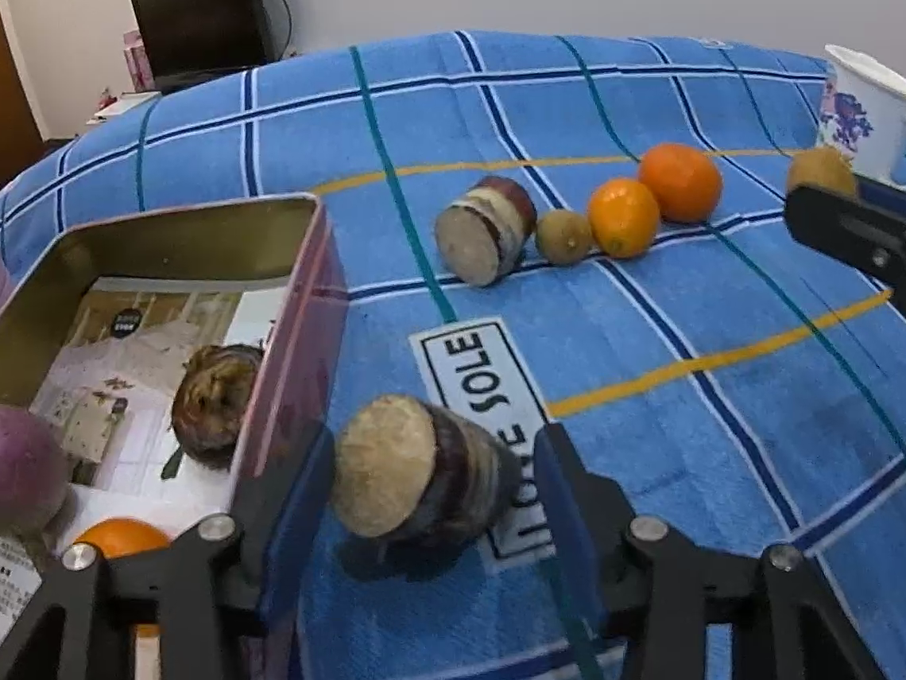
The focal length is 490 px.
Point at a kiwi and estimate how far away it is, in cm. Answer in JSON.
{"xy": [562, 237], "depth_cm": 20.4}
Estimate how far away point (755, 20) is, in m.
0.829
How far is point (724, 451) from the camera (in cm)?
13.5
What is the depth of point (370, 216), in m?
0.242
